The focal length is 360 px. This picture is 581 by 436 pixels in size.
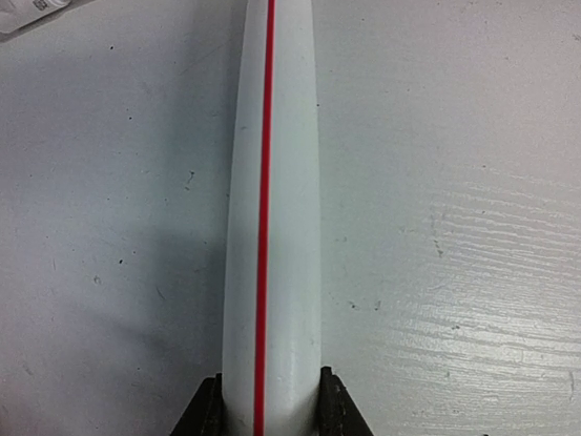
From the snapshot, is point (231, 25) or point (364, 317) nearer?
point (364, 317)

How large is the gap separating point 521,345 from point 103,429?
0.467 feet

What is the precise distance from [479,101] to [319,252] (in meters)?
0.083

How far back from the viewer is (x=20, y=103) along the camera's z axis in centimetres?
15.8

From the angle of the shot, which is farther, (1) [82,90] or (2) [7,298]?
(1) [82,90]

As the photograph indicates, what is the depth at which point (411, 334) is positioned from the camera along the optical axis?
97 millimetres

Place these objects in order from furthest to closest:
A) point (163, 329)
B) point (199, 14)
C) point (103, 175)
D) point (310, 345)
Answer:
point (199, 14) > point (103, 175) > point (163, 329) > point (310, 345)

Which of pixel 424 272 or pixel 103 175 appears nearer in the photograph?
pixel 424 272

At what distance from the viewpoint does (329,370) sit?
9.2cm

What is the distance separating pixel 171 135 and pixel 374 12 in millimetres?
101

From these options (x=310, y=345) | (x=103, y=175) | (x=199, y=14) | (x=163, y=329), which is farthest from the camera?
(x=199, y=14)

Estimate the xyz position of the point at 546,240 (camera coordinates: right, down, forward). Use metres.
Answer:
(0.085, 0.008, 0.098)

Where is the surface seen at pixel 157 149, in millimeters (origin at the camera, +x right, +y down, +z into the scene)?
(-51, -26, 129)

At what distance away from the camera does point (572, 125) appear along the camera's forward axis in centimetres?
10.7

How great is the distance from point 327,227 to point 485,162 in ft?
0.194

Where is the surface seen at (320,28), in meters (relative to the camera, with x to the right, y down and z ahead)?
(0.013, -0.079, 0.136)

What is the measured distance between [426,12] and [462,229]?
98 millimetres

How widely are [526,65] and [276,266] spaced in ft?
0.424

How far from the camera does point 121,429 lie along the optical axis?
0.327 feet

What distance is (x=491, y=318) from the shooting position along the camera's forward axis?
0.094 m

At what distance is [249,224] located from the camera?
0.094m

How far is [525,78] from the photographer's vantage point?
115 mm

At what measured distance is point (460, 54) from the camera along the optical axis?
4.83 inches
